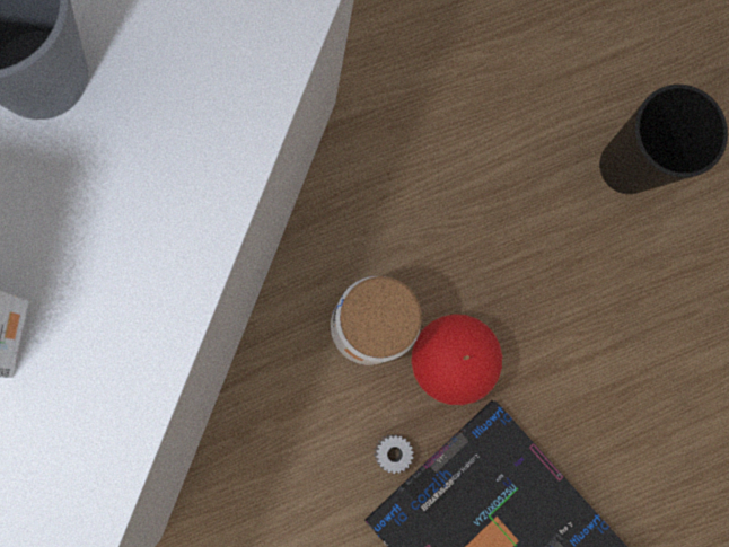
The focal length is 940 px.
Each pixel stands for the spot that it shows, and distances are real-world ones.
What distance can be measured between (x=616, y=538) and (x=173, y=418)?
41.7cm

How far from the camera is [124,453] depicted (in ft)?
1.489

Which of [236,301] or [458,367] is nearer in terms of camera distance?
[236,301]

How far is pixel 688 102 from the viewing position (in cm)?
70.1

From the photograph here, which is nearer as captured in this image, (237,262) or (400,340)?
(237,262)

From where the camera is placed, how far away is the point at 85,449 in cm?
45.2

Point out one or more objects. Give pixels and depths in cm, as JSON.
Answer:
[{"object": "cup", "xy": [1, 20], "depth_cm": 45.3}, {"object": "jar", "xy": [376, 320], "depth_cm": 65.3}, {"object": "gear", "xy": [400, 459], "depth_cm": 72.2}]

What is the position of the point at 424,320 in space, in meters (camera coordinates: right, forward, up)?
(0.048, 0.757, -0.038)

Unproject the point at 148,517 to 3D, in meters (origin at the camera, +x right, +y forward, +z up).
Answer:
(-0.124, 0.544, -0.140)

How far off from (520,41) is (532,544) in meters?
0.411

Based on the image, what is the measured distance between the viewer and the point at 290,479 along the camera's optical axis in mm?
733

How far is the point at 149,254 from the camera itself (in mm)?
467

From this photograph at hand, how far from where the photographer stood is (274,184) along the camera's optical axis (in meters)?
0.525

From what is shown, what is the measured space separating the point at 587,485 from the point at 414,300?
0.228m

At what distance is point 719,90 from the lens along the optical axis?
0.804m

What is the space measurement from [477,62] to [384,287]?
24.2 centimetres

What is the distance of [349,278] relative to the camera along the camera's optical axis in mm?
757
